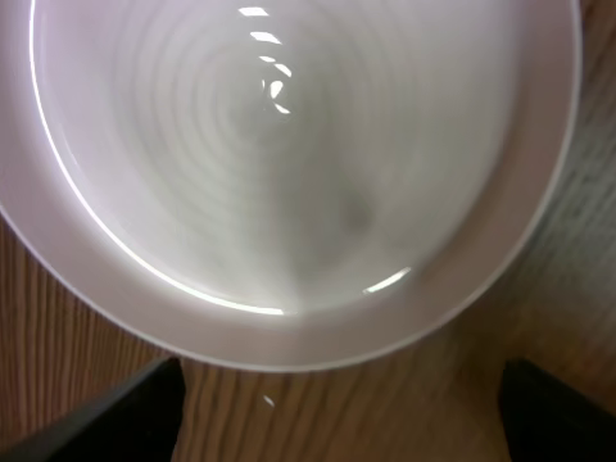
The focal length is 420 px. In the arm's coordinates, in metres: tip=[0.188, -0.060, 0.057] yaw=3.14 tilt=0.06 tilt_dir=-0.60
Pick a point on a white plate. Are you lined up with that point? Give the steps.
White plate: pixel (268, 166)
Where the gripper would land: (345, 251)
Error right in the picture ≈ -0.028 m
Error up in the picture ≈ 0.032 m
Picture right, in the arm's axes = (cos(yaw), sin(yaw)) = (cos(3.14), sin(3.14)) = (-1.000, 0.002)
Picture up, in the arm's axes = (-sin(yaw), cos(yaw)) = (-0.002, -1.000)
Move = error right × picture right + error up × picture up = -0.028 × (-1.000, 0.002) + 0.032 × (-0.002, -1.000) = (0.028, -0.032) m
Goal = tip + move = (0.188, -0.060) + (0.028, -0.032) = (0.216, -0.092) m
Length of the move = √(0.028² + (-0.032)²) = 0.043 m
Lined up (within 0.02 m)? 0.043 ≥ 0.02, so no
